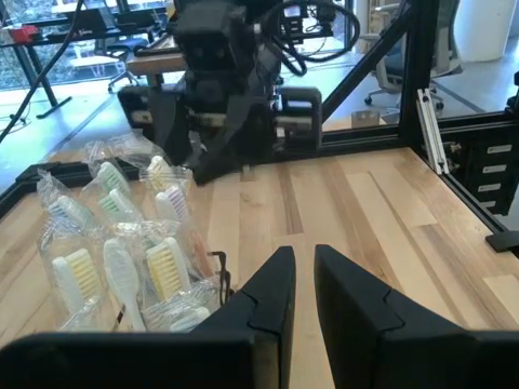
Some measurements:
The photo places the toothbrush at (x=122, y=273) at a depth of 16.9 centimetres.
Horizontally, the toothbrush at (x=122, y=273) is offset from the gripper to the left.
